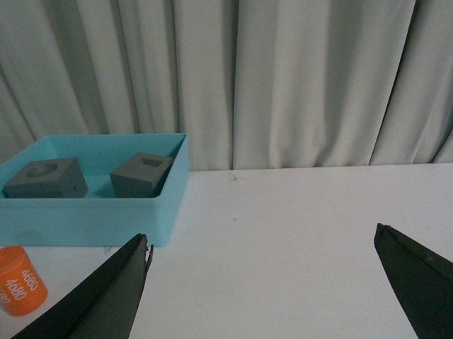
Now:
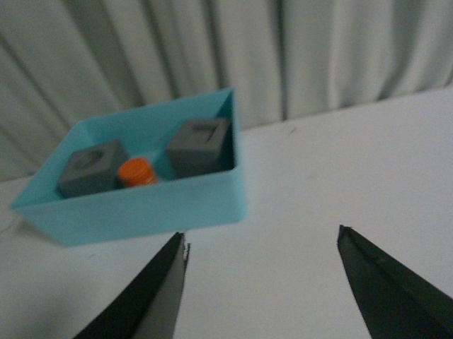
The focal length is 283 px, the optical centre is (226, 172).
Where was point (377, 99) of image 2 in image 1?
[312, 166]
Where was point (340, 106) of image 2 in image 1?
[279, 166]
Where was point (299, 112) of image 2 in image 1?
[244, 165]
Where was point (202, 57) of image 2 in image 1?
[163, 103]
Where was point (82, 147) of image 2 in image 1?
[42, 158]
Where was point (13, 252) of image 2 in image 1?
out of view
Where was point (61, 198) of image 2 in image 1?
[3, 197]
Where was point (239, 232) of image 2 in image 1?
[158, 256]
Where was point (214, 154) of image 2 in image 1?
[150, 184]
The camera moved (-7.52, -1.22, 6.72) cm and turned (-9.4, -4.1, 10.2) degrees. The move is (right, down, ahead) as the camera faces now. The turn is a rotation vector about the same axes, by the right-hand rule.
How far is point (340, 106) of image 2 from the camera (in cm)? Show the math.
Match in image 1: (279, 166)
Lens distortion: small
With the camera's turn undone = (279, 166) rotated by (9.4, 4.1, -10.2) degrees = (295, 107)
Disparity in x = 295 − 340 = -45 px
Pixels from centre = 295 − 226 = 69 px
Depth = (focal length × move right − pixels from centre × move ahead) ÷ disparity = (283 × (-7.52) − 69 × 6.72) ÷ (-45) = (-2128.16 − 463.68) ÷ (-45) = -2591.84 ÷ (-45) = 57.6 cm
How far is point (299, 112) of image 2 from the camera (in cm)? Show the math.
Match in image 1: (244, 165)
Lens distortion: small
With the camera's turn undone = (244, 165) rotated by (9.4, 4.1, -10.2) degrees = (259, 113)
Disparity in x = 259 − 299 = -40 px
Pixels from centre = 259 − 226 = 33 px
Depth = (focal length × move right − pixels from centre × move ahead) ÷ disparity = (283 × (-7.52) − 33 × 6.72) ÷ (-40) = (-2128.16 − 221.76) ÷ (-40) = -2349.92 ÷ (-40) = 58.7 cm
